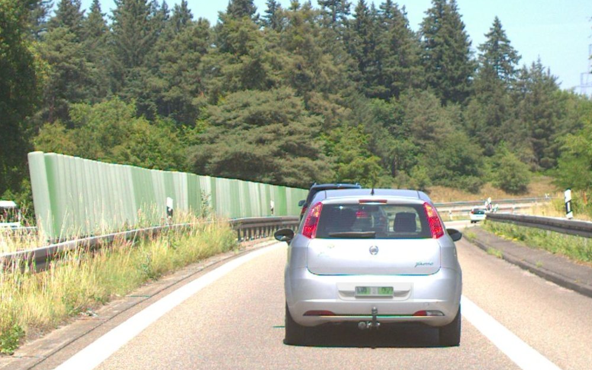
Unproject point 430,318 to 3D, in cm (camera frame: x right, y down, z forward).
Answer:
(117, 115, 1762)

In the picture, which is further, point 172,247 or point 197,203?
point 197,203

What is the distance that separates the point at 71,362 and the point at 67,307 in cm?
421

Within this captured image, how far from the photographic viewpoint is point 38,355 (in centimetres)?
1779

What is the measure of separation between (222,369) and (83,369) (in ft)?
3.78

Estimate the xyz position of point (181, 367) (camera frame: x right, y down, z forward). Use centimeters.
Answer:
(-95, 150, 1685)

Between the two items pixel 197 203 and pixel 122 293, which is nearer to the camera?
pixel 122 293

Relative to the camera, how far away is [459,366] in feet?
56.3

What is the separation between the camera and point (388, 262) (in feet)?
58.1

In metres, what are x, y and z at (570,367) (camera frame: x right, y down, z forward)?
(2.32, 1.52, 17.07)

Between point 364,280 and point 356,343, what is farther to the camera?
point 356,343

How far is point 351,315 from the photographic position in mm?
17650

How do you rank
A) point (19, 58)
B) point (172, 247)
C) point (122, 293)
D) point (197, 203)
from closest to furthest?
1. point (122, 293)
2. point (172, 247)
3. point (197, 203)
4. point (19, 58)

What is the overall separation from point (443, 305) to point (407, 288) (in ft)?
1.12

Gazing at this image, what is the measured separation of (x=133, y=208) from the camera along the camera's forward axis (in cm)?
3579

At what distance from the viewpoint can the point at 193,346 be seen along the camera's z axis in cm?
1901

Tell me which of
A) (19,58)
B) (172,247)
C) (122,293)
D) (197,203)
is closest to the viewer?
(122,293)

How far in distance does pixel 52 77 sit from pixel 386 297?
59431mm

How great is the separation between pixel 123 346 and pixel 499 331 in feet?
14.5

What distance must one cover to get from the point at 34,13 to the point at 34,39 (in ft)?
3.90

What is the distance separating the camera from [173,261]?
33.5 metres

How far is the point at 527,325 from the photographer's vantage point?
22.5m

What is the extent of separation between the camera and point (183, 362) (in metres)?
17.4
